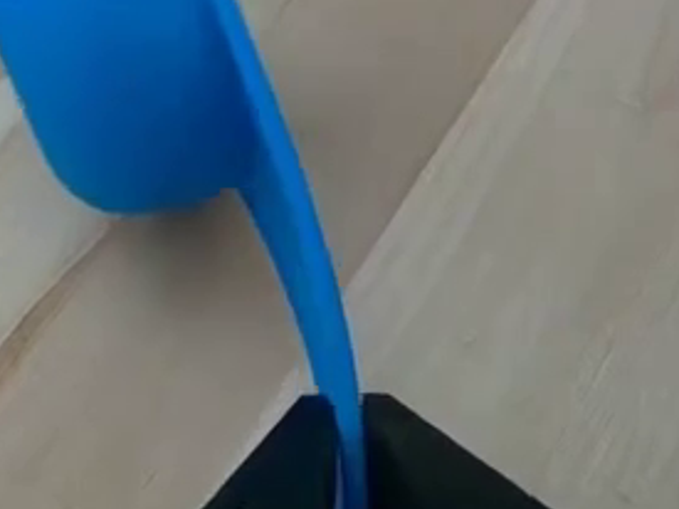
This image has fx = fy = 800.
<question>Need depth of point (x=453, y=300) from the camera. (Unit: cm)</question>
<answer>17.5</answer>
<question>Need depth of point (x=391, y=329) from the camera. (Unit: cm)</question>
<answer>17.3</answer>
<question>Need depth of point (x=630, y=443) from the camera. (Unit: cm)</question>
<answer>16.3</answer>
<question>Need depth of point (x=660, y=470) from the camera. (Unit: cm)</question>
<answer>16.1</answer>
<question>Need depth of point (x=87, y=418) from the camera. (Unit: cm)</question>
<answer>16.8</answer>
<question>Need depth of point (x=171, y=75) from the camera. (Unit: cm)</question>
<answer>13.3</answer>
